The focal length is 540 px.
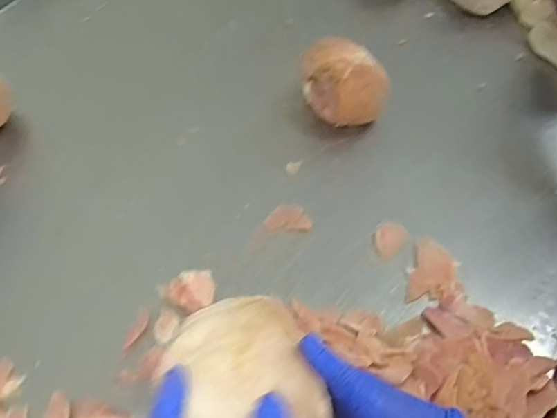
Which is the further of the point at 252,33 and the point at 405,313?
the point at 252,33

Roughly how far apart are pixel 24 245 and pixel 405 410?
1.970 ft

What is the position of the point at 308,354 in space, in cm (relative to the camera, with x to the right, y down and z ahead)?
(2.1, 10.1, 37.5)

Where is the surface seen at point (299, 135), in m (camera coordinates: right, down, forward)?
(0.030, -0.106, 0.785)

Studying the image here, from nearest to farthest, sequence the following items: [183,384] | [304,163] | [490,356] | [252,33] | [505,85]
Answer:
[183,384] → [490,356] → [304,163] → [505,85] → [252,33]

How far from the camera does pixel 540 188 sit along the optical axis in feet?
2.34

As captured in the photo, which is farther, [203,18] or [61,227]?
[203,18]

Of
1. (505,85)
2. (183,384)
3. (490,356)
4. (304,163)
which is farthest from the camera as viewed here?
(505,85)

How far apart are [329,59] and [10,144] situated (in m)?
0.46

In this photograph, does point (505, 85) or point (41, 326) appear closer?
point (41, 326)

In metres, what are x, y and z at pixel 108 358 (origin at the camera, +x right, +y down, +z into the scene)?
(-0.184, 0.162, 0.598)

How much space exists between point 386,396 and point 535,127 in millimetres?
559

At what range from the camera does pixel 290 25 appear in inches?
38.30

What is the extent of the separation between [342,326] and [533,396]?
0.20 meters

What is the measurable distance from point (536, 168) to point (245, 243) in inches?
16.20

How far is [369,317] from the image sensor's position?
1.981ft

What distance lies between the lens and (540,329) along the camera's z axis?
60.3 cm

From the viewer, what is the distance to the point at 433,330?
0.59 meters

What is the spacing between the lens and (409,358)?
1.803 ft

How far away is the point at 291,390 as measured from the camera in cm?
35.2

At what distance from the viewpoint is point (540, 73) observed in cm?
85.3

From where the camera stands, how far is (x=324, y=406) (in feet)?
1.17

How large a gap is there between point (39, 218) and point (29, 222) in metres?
0.01
